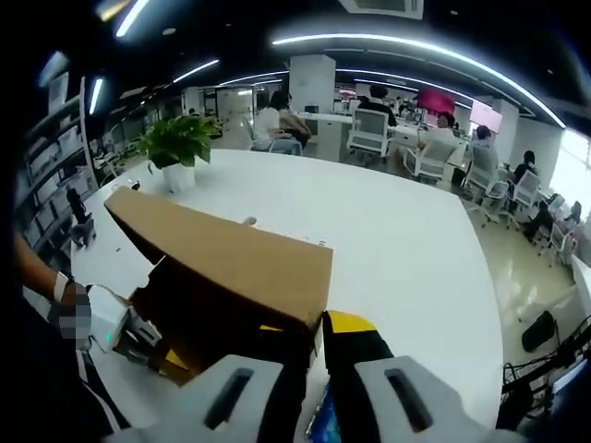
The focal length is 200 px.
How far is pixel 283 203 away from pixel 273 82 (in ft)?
15.73

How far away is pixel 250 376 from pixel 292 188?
673 mm

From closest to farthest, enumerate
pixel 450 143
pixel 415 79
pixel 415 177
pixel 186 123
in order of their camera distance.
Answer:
1. pixel 186 123
2. pixel 450 143
3. pixel 415 177
4. pixel 415 79

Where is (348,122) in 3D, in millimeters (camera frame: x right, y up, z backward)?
(633, 1562, -2594)

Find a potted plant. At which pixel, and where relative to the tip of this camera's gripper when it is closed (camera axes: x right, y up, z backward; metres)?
(177, 148), offset (-0.477, 0.336, -0.422)

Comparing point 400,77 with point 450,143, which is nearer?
point 450,143

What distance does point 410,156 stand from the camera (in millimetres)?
2081

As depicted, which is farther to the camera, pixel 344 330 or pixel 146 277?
pixel 146 277

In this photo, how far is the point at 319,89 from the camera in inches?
143.17

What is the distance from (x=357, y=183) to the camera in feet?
2.45

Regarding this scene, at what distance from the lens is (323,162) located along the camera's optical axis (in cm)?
92.4

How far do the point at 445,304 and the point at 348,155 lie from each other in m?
3.04

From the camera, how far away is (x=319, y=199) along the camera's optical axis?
0.63 metres

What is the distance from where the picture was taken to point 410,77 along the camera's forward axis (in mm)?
2989

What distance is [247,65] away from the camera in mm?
3557

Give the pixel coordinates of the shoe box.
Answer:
(231, 268)

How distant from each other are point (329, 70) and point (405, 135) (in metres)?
2.63

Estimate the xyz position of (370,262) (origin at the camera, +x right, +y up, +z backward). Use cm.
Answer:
(14.5, -8.3, -41.8)

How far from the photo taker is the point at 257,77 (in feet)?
12.36
